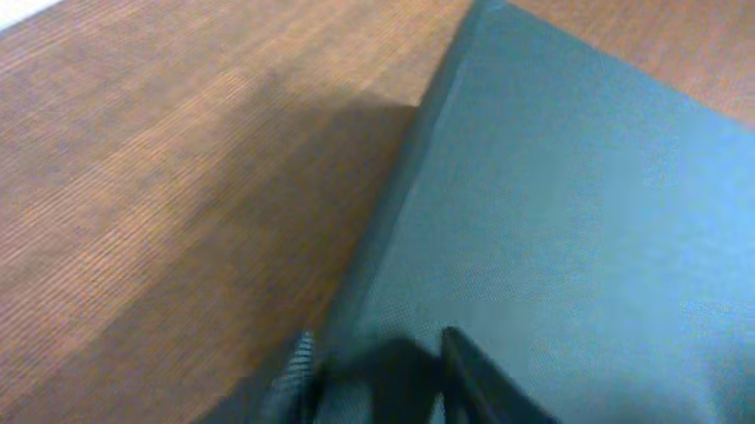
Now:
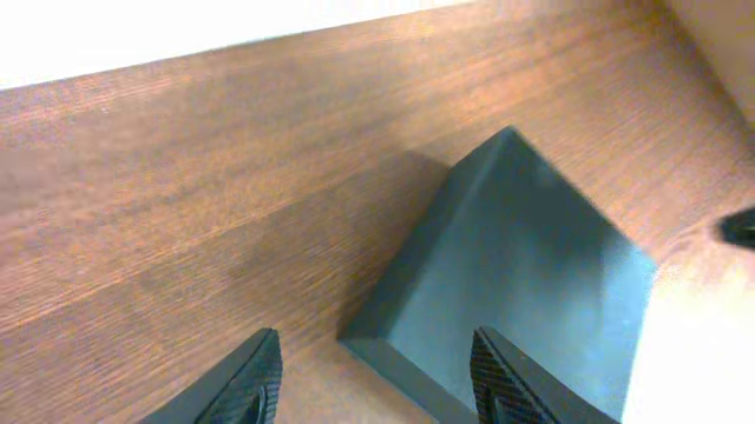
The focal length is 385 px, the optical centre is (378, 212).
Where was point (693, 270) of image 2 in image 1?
out of view
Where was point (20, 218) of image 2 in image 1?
out of view
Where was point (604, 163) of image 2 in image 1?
[652, 19]
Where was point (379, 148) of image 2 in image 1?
[279, 134]
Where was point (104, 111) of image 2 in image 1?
out of view
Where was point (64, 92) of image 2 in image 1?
out of view
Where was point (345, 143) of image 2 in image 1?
[214, 147]
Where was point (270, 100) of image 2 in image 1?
[55, 124]
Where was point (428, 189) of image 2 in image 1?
[385, 168]
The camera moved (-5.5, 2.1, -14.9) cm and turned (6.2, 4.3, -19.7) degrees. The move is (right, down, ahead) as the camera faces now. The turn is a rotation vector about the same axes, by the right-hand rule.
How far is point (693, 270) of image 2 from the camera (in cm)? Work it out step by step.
Match in image 1: out of view, so can't triangulate
Estimated depth ≈ 49.6 cm
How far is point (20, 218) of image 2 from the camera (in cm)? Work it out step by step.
Match in image 1: out of view, so can't triangulate
Estimated depth ≈ 23.0 cm
